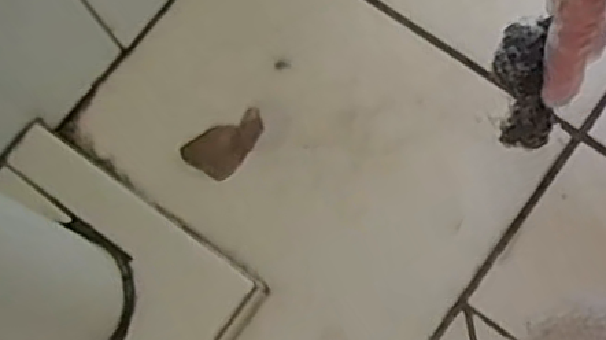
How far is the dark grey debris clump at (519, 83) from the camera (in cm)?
48.5
